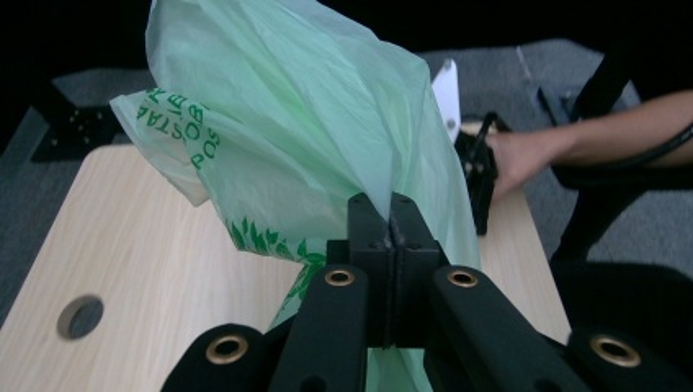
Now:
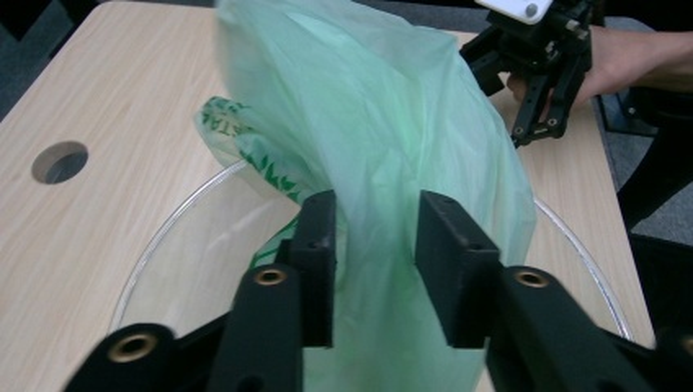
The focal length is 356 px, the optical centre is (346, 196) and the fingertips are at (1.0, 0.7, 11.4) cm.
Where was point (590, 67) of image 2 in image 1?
[497, 175]
